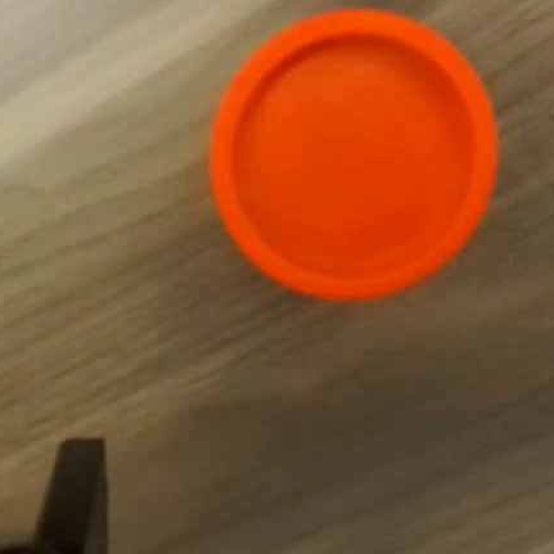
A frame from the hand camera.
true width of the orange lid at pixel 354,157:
5.0 centimeters
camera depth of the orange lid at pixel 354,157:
17.0 centimeters
